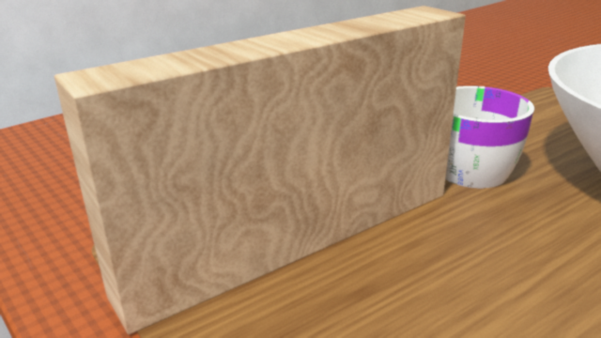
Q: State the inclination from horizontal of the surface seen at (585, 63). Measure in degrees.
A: 64
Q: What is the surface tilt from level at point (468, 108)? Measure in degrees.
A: 87
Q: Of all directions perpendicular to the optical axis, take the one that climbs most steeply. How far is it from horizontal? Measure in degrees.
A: 62
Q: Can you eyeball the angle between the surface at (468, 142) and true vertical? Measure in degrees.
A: 3
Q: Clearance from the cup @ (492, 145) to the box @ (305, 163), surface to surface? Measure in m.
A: 0.012
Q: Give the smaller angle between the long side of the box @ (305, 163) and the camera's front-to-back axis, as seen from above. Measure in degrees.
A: 56
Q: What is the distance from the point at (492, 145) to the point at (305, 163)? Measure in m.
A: 0.154
